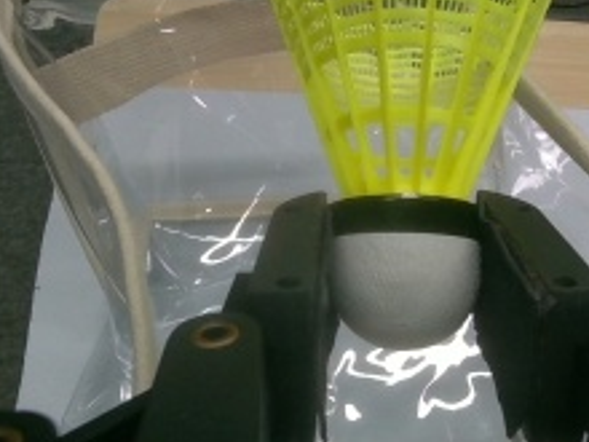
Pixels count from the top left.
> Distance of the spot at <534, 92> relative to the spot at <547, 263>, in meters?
0.134 m
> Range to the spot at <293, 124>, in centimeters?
36.2 cm
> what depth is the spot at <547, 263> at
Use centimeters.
7.8 cm
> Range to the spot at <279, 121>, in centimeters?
36.2 cm
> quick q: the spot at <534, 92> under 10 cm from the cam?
No
